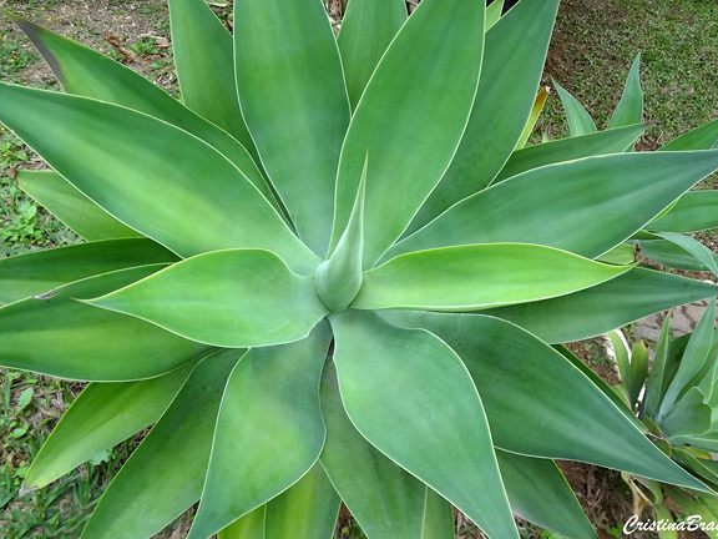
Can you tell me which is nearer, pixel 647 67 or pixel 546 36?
pixel 546 36

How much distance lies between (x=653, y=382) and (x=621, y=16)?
12.5 feet

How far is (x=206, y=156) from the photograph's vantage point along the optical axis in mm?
647

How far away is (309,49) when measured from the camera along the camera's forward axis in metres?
0.75

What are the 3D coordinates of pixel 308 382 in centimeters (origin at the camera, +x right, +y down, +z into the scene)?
(-7, 16, 71)

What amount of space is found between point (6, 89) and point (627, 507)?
1581mm

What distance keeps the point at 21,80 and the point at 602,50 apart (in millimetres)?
3562

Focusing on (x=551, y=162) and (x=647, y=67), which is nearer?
(x=551, y=162)

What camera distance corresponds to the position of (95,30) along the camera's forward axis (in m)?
2.12

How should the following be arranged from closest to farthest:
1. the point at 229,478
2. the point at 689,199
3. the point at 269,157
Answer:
the point at 229,478 → the point at 269,157 → the point at 689,199

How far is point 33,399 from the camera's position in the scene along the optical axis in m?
1.25

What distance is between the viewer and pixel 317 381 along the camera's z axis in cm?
72

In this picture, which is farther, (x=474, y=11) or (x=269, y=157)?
(x=269, y=157)

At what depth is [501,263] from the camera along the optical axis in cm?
63

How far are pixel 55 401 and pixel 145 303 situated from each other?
0.97 meters

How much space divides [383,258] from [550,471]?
0.41 meters

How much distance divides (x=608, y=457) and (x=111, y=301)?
56 cm

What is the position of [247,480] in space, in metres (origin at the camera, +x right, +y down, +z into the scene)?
(-0.12, 0.23, 0.56)

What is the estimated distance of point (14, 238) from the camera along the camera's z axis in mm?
1496

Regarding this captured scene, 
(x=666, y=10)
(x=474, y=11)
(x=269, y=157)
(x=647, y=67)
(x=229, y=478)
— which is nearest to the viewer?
(x=229, y=478)

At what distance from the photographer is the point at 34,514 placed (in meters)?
1.07

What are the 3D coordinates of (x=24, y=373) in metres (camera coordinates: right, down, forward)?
(-0.85, 0.26, 1.30)

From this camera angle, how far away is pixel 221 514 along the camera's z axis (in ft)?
1.72
